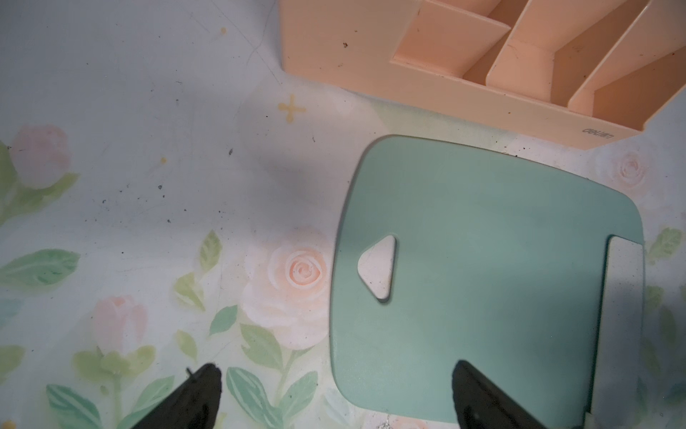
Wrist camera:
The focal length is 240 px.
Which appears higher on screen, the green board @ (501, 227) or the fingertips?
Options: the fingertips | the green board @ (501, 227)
the green board @ (501, 227)
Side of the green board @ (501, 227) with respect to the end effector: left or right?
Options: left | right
right
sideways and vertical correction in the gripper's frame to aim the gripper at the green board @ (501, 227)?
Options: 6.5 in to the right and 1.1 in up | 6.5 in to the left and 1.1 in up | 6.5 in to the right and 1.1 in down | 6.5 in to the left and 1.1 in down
6.5 in to the right and 1.1 in down
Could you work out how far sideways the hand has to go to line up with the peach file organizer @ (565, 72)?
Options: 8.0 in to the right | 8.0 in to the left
8.0 in to the right
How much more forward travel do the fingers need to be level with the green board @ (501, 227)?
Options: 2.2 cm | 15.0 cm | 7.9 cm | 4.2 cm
15.0 cm
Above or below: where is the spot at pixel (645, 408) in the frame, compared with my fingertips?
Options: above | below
below
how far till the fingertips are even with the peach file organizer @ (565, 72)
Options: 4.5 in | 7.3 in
7.3 in
